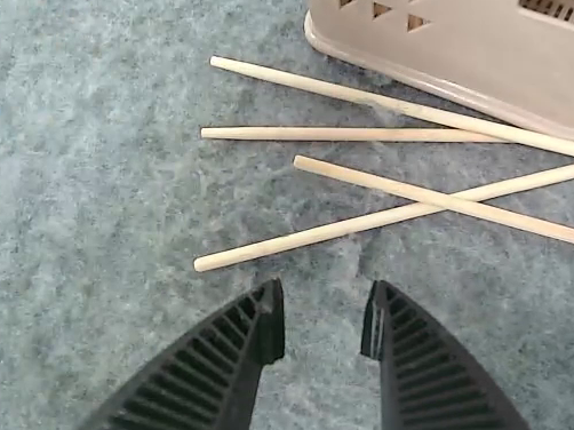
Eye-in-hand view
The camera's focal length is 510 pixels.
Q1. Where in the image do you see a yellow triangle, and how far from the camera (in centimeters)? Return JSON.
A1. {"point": null, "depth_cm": null}

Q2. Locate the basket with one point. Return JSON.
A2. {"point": [484, 45]}

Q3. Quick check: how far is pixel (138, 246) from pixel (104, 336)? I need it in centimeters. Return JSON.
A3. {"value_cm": 3.8}

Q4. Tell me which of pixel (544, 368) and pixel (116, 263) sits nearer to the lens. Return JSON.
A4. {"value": "pixel (544, 368)"}

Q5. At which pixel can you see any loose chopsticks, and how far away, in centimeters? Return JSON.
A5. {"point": [404, 216], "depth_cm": 20.7}

